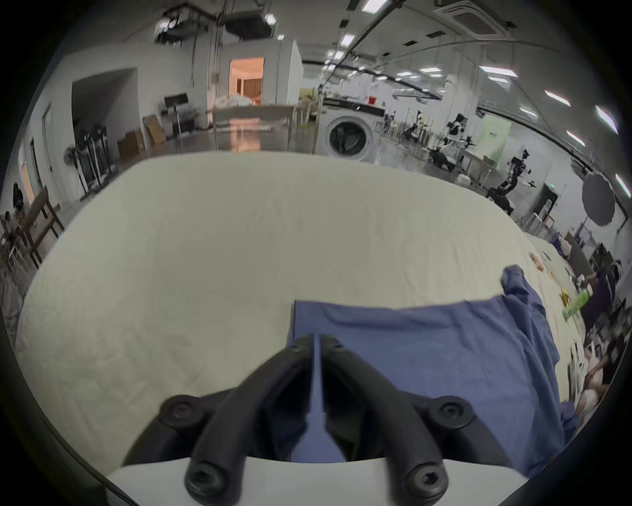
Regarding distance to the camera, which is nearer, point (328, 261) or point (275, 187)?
point (328, 261)

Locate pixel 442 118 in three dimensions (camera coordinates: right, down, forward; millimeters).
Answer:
(4338, -4683, 4325)

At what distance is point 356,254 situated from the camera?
28.0cm

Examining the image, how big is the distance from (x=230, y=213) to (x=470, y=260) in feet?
1.642

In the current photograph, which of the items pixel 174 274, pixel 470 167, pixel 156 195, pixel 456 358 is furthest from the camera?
pixel 470 167

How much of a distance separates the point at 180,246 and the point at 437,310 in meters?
0.374

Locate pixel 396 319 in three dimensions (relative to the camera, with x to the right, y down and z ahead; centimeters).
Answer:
(8.3, 6.9, 17.6)

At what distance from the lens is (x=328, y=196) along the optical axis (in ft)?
1.311

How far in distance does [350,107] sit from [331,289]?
5.600ft

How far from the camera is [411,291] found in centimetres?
24.2

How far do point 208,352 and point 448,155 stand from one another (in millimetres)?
5476

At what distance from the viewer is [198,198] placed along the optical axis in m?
0.342

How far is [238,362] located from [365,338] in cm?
12.6

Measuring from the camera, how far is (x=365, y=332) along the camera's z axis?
169 mm

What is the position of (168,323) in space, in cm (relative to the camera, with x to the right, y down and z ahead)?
(-17.1, 8.0, 16.0)

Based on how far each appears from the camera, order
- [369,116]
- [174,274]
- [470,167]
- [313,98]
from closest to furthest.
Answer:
[174,274], [369,116], [470,167], [313,98]

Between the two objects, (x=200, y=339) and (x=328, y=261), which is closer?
(x=200, y=339)

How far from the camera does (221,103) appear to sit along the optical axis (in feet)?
4.011

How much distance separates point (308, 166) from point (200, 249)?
16.25 inches

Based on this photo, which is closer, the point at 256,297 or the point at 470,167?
the point at 256,297

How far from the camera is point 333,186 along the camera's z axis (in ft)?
1.448

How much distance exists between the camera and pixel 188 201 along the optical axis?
33.0 centimetres

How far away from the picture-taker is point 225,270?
0.743 ft
